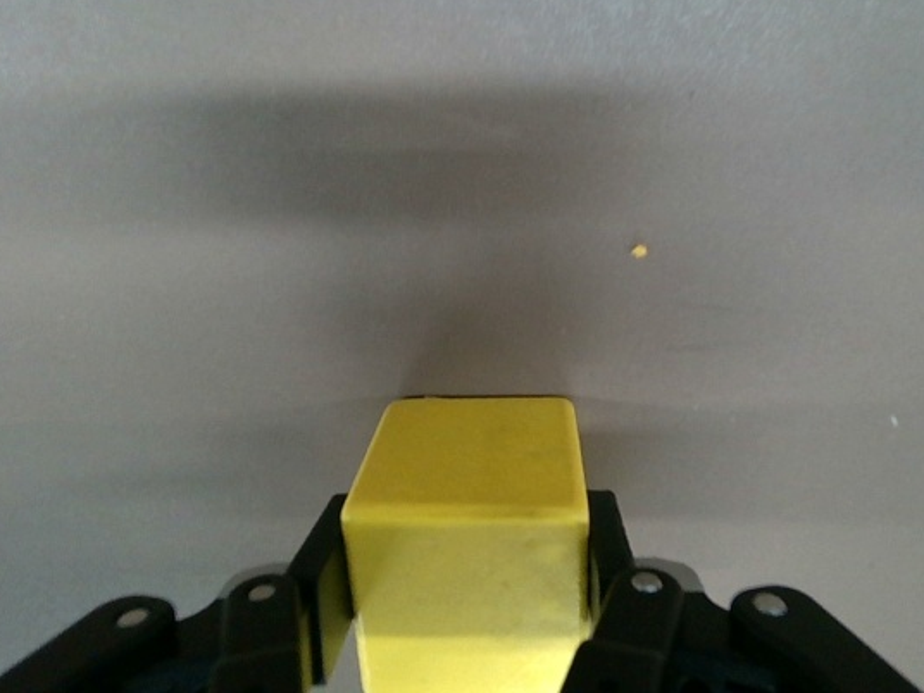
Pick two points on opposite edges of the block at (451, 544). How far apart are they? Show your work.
Physical size ≈ 4.8 cm
Opposite edges: (343, 544), (588, 544)
Size in the image = 588 − 343 = 245 px
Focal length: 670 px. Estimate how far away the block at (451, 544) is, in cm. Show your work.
Distance = focal length × physical size / size in the image = 670 × 4.8 / 245 = 13.1 cm
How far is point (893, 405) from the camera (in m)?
0.17
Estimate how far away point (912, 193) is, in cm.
15.3
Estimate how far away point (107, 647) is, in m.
0.10
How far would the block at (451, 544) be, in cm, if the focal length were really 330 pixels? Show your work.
Distance = focal length × physical size / size in the image = 330 × 4.8 / 245 = 6.5 cm
